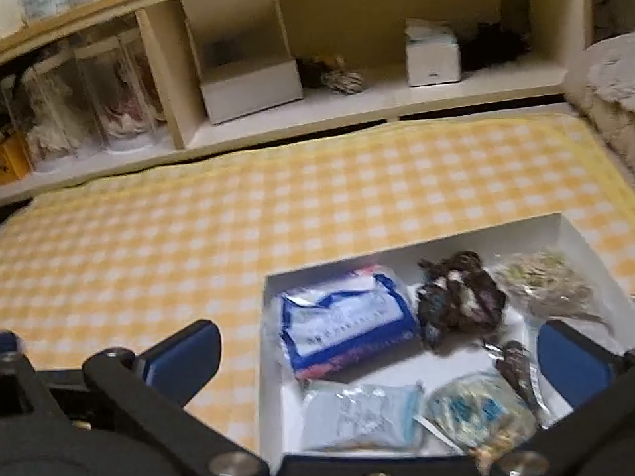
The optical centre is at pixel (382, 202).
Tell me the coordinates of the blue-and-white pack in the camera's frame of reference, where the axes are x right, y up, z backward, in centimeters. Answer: -4.0, -10.3, -41.2
